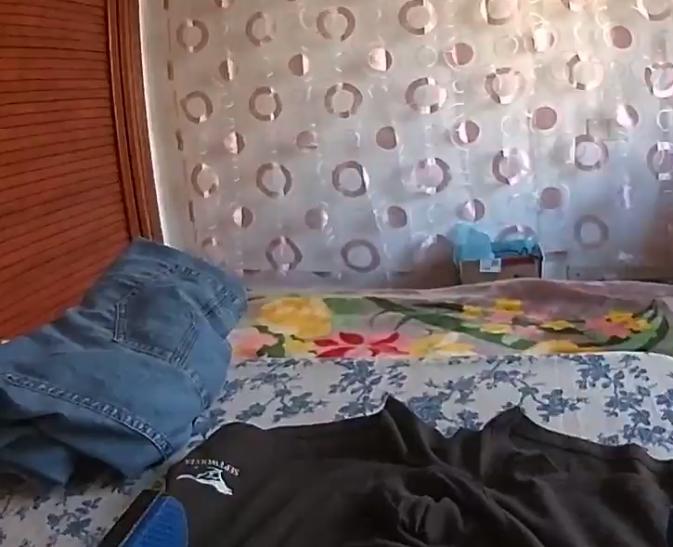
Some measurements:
farther object (point (141, 519) | point (572, 502)): point (572, 502)
point (403, 196) depth (millimetres): 2242
farther one between point (387, 294) and point (613, 314): point (387, 294)
range point (573, 428) to point (572, 502) (millimetres): 97
point (84, 525) distance to camera (millimetres): 359
point (573, 428) observed depth (millimetres): 397
